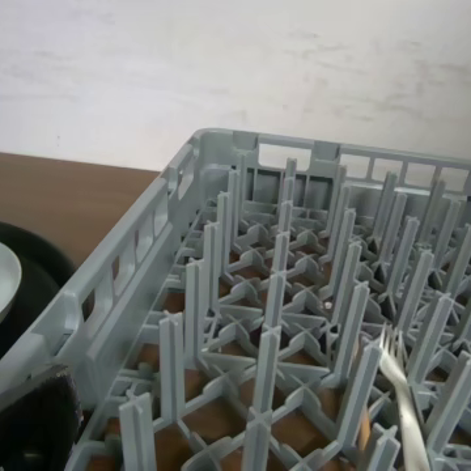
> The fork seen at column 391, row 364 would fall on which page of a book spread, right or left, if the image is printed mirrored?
left
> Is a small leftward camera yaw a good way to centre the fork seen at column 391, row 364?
no
